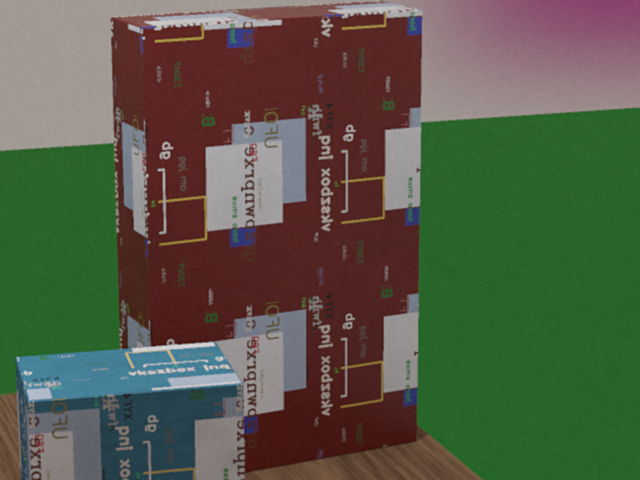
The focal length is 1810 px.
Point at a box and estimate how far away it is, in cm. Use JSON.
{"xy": [277, 211], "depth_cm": 109.9}
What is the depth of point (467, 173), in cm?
515.7
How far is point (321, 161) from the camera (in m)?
1.10
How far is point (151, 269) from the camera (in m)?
1.07
